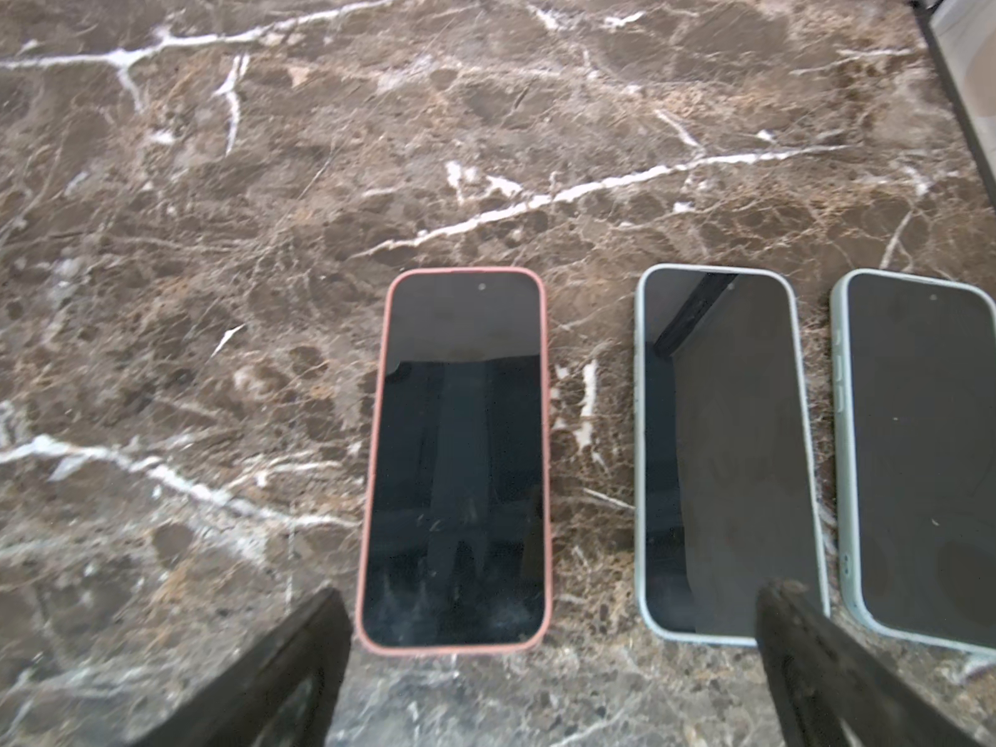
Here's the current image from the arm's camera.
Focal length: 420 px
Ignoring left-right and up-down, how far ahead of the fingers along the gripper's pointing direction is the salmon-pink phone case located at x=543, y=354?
11.2cm
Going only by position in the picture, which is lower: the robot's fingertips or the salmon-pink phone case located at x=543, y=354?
The robot's fingertips
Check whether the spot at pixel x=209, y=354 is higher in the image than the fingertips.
Yes
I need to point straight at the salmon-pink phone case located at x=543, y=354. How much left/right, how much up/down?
Left by 0.2cm; up by 0.7cm
